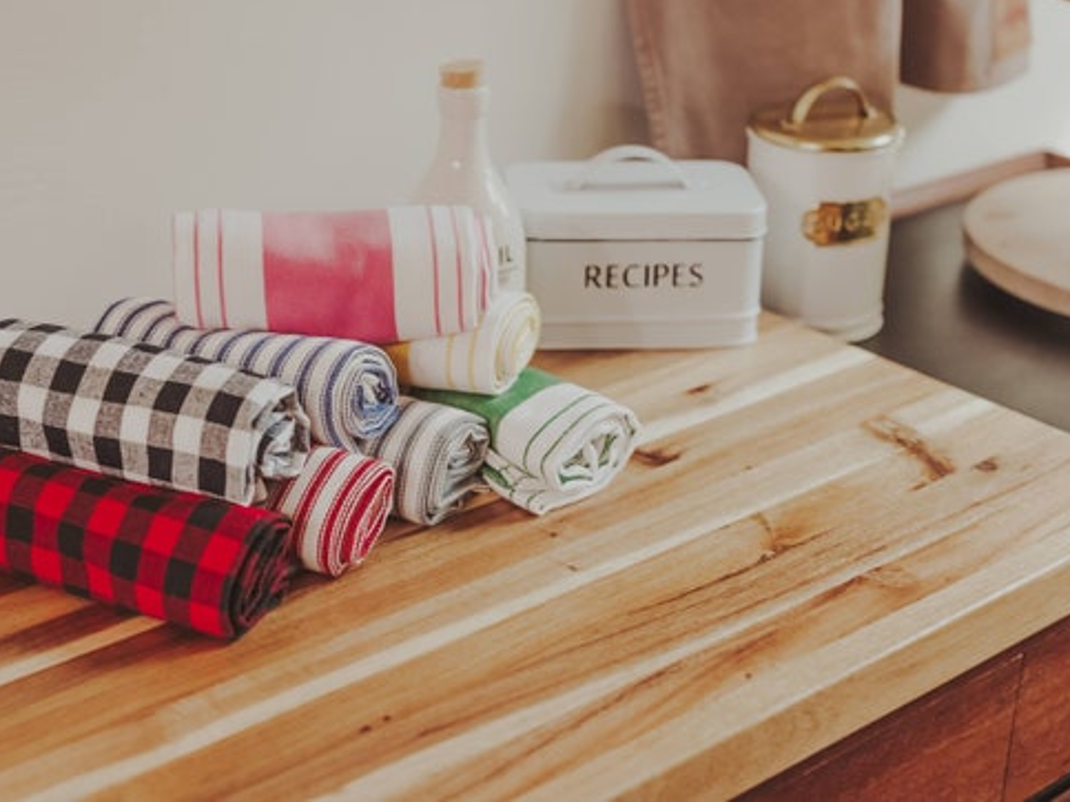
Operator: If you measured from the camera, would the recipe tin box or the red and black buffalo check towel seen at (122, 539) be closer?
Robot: red and black buffalo check towel
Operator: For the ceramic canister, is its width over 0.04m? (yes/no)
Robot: yes
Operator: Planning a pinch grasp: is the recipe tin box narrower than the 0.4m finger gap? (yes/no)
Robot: yes
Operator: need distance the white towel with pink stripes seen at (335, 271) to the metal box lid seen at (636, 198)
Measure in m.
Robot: 0.29
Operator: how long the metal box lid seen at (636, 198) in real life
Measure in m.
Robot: 0.19
